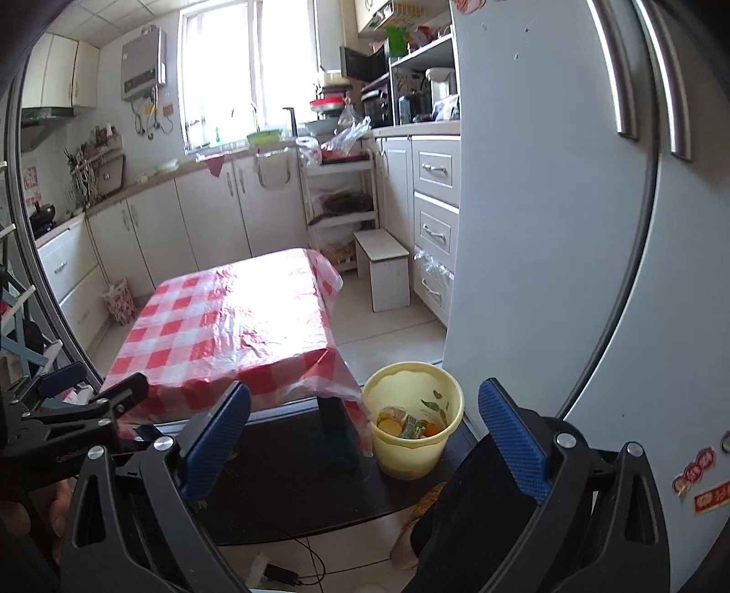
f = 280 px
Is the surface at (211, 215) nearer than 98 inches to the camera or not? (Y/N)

Y

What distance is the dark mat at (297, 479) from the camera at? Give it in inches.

about 25.0 inches

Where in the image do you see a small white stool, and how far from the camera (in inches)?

(383, 274), 46.3 inches

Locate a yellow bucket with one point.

(413, 420)

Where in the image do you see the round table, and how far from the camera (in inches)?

I can't find the round table in this picture.

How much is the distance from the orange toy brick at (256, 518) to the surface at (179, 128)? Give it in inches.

I don't see any orange toy brick in this image.

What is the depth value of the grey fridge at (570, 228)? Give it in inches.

about 11.5 inches

